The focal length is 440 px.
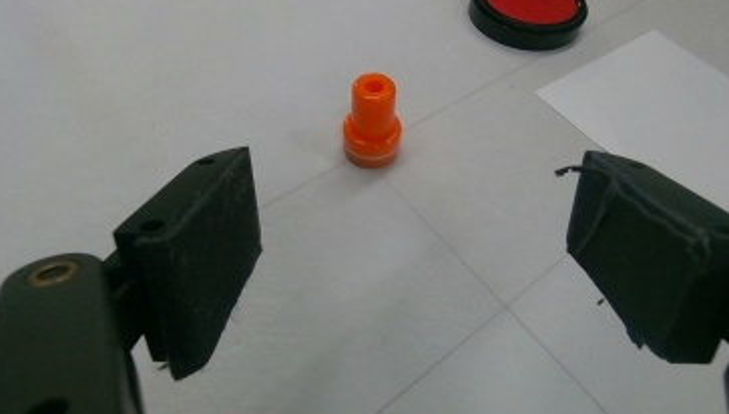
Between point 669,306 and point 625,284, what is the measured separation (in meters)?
0.011

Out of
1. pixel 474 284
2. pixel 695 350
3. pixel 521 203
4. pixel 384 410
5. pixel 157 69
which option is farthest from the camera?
pixel 157 69

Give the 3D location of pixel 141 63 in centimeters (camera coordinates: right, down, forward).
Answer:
(-11.6, -7.5, 23.4)

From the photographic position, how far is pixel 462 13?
10.51 inches

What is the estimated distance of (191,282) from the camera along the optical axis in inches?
3.08

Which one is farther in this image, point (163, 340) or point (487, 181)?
point (487, 181)

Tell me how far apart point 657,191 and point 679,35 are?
24.8cm

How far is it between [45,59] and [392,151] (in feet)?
0.621

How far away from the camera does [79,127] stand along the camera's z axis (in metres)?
0.207

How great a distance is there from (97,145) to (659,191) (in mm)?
215

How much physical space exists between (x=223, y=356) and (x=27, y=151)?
0.135 metres

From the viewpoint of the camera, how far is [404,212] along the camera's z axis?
18.3cm

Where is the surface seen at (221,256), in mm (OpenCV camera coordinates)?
(-29, 10, 90)

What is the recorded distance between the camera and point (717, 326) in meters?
0.071

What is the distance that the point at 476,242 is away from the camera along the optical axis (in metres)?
0.175

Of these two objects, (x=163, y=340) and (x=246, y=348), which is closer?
(x=163, y=340)

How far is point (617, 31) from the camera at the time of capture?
0.850 ft

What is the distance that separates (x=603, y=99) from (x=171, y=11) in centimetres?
24.8

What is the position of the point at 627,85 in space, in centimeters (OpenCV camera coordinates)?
(14.4, -6.6, 23.1)

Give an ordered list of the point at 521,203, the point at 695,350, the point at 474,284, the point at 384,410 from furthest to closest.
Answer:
1. the point at 521,203
2. the point at 474,284
3. the point at 384,410
4. the point at 695,350

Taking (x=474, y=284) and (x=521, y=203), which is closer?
(x=474, y=284)

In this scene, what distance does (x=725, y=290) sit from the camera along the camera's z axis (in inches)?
2.68

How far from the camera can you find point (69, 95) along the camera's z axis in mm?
219
